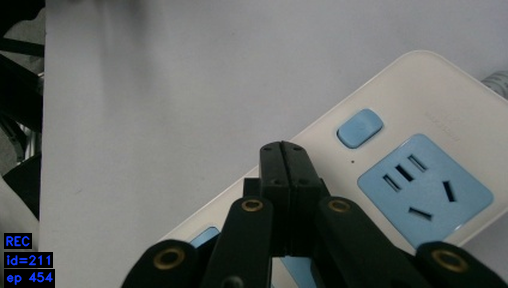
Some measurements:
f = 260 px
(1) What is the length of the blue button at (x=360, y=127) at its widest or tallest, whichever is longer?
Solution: 1.9 cm.
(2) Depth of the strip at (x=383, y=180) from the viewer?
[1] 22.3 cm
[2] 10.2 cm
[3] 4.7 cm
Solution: [2]
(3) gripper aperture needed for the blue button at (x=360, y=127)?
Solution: 1.2 cm.
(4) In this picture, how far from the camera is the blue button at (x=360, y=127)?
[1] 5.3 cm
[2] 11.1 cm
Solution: [2]
